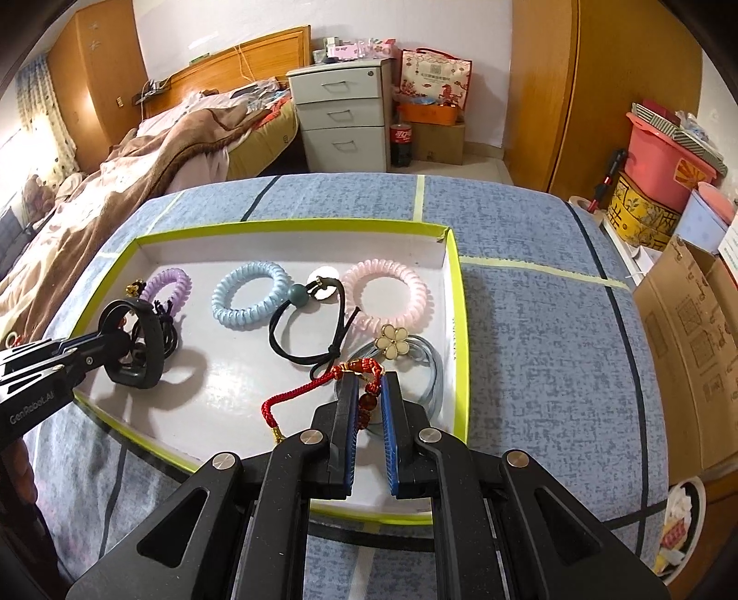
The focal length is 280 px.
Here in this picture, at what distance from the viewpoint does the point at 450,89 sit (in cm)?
101.9

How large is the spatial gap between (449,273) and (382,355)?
0.056 m

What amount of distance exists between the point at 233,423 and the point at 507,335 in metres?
0.155

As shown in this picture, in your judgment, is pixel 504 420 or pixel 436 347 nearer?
pixel 504 420

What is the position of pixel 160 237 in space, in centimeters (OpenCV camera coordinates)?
(-17.9, -6.3, 19.3)

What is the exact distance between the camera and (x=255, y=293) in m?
0.178

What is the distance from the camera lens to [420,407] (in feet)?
0.312

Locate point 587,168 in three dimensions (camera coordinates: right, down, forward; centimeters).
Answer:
(69.6, -44.5, 60.7)

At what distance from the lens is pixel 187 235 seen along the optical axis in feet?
0.624

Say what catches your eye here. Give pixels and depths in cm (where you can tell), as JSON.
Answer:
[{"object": "black wristband", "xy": [147, 342], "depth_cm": 12.2}, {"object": "grey band", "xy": [392, 342]}, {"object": "teal bead", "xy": [298, 295], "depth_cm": 16.1}]

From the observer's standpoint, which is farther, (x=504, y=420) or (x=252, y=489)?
(x=504, y=420)

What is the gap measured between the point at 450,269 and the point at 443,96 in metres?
1.408

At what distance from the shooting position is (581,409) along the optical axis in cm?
11.3

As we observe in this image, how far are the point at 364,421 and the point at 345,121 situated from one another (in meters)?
1.245

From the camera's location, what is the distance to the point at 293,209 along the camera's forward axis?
0.766 feet

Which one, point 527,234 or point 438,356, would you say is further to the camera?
point 527,234

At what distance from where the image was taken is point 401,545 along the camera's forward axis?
89 millimetres

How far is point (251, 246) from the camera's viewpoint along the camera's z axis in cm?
18.9
